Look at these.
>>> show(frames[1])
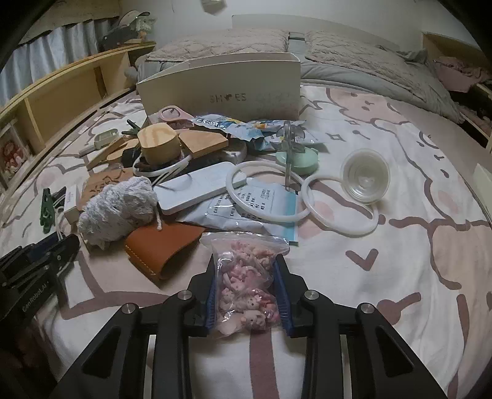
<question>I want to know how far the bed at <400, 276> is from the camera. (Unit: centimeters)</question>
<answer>10.4</answer>
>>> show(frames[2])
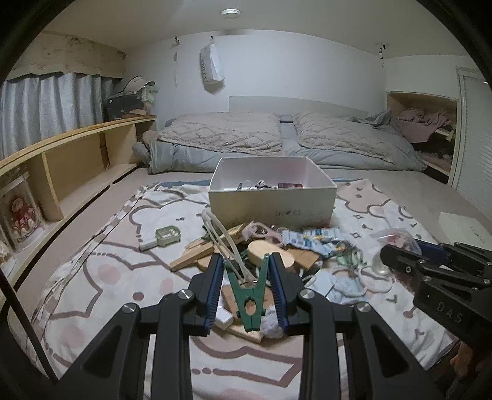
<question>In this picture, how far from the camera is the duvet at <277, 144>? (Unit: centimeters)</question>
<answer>96.4</answer>
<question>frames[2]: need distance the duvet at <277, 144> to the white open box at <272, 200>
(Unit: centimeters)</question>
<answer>64.4</answer>
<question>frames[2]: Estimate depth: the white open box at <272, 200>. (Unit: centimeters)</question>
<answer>42.3</answer>
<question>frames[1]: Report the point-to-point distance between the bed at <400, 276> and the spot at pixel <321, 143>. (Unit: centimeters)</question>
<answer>20.0</answer>
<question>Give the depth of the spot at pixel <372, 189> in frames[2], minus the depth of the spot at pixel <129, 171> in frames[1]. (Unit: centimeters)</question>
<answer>45.4</answer>
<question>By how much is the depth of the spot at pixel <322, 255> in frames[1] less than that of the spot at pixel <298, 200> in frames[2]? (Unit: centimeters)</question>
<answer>29.6</answer>
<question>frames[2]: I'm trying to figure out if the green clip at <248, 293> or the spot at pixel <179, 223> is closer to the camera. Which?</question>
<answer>green clip at <248, 293></answer>
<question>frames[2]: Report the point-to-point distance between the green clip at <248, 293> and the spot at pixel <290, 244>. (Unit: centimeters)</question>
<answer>25.0</answer>
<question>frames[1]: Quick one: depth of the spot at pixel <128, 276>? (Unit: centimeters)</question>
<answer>11.8</answer>
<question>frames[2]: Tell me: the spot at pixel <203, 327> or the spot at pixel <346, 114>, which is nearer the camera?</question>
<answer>spot at pixel <203, 327></answer>
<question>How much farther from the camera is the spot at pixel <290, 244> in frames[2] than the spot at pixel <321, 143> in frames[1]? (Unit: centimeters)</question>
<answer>10.0</answer>
